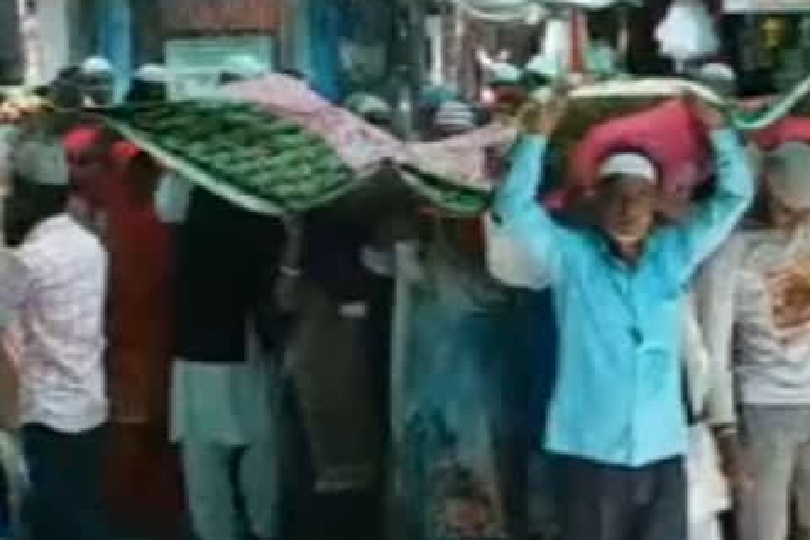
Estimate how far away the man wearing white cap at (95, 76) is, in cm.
1106.2
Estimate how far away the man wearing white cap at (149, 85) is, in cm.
1159.0
